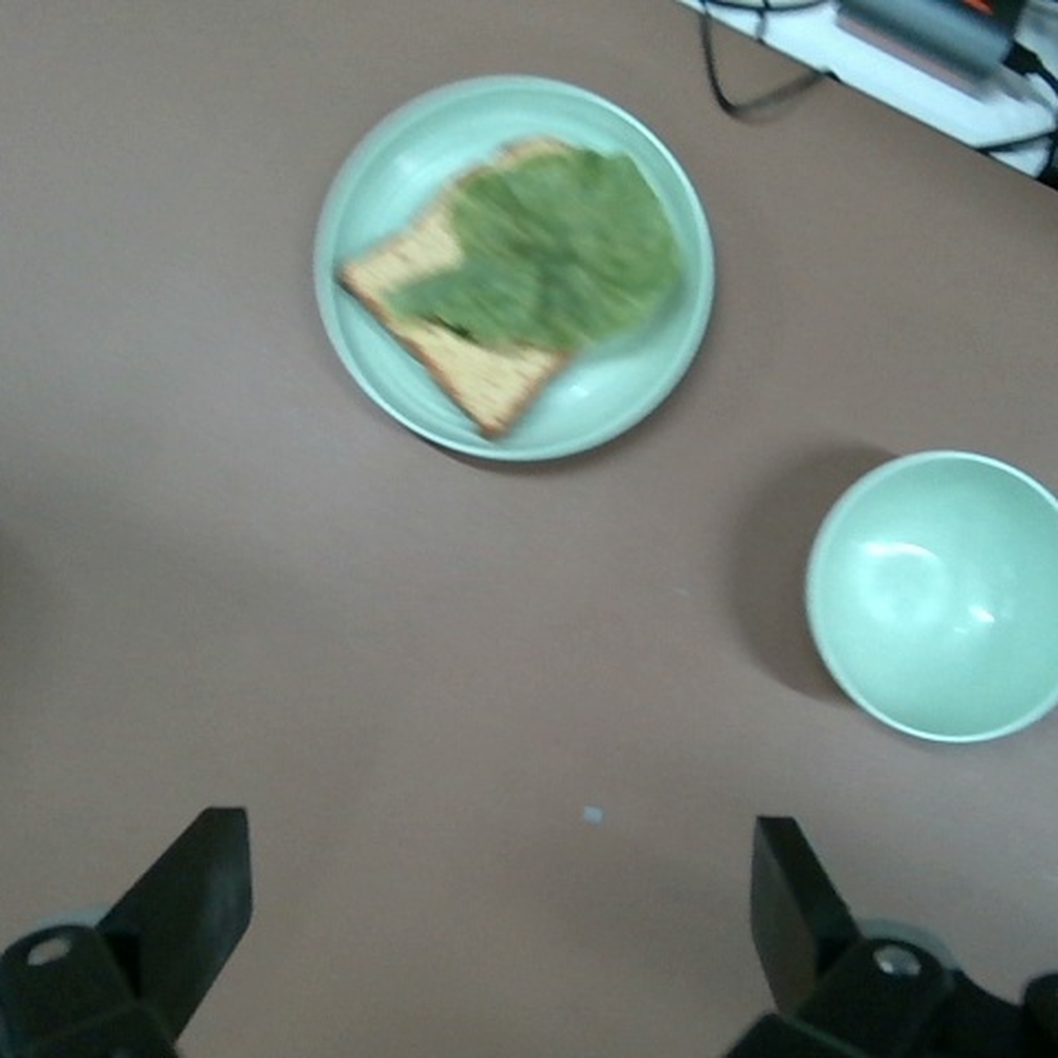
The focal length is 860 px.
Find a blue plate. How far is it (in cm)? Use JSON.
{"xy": [452, 126], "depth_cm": 45.0}
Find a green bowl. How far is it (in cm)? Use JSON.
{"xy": [953, 578], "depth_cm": 43.7}
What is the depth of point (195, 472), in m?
0.448
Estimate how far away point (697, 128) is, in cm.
46.5
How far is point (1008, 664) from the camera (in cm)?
42.6
